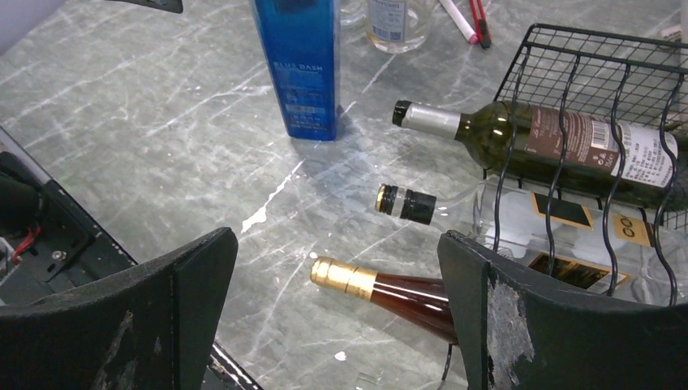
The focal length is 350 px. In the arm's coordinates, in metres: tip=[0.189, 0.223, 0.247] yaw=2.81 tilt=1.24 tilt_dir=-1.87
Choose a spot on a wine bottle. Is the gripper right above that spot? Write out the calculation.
Wine bottle: pixel (411, 296)
Going straight down, the gripper lands at: (363, 286)
Error right in the image ≈ 0.043 m
Error up in the image ≈ -0.009 m
Image right, in the arm's axes = (cos(yaw), sin(yaw)) = (cos(2.81), sin(2.81)) = (-0.946, 0.326)
Image up, in the arm's axes = (-sin(yaw), cos(yaw)) = (-0.326, -0.946)
Move = error right × image right + error up × image up = 0.043 × (-0.946, 0.326) + (-0.009) × (-0.326, -0.946) = (-0.038, 0.023) m
Target = tip + move = (0.189, 0.223) + (-0.038, 0.023) = (0.151, 0.246) m
Distance to move = √((-0.038)² + 0.023²) = 0.044 m
Lined up (within 0.02 m)? 0.044 ≥ 0.02, so no
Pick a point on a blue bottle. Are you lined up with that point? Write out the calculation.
Blue bottle: pixel (297, 23)
Going straight down, the gripper lands at: (363, 286)
Error right in the image ≈ -0.041 m
Error up in the image ≈ 0.180 m
Image right, in the arm's axes = (cos(yaw), sin(yaw)) = (cos(2.81), sin(2.81)) = (-0.946, 0.326)
Image up, in the arm's axes = (-sin(yaw), cos(yaw)) = (-0.326, -0.946)
Move = error right × image right + error up × image up = -0.041 × (-0.946, 0.326) + 0.180 × (-0.326, -0.946) = (-0.020, -0.184) m
Target = tip + move = (0.189, 0.223) + (-0.020, -0.184) = (0.169, 0.039) m
Distance to move = √((-0.020)² + (-0.184)²) = 0.185 m
Lined up (within 0.02 m)? 0.185 ≥ 0.02, so no
